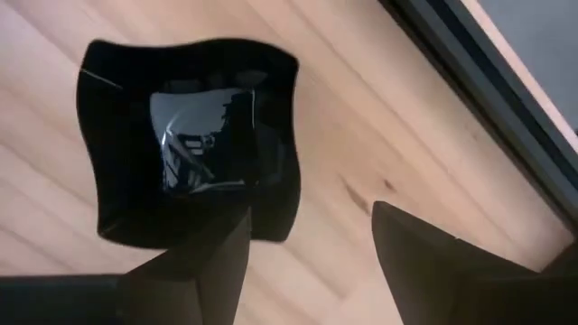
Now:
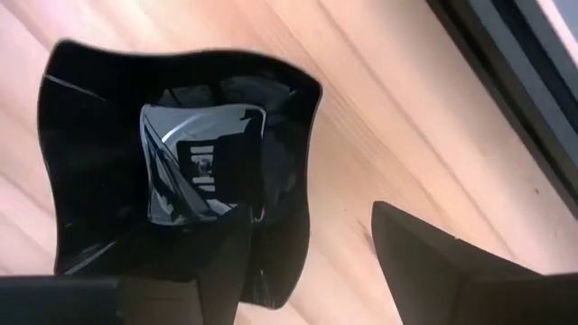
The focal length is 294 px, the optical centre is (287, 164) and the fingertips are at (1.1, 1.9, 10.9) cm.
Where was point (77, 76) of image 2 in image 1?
[102, 68]
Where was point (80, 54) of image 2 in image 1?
[106, 50]
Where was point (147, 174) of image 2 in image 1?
[161, 155]
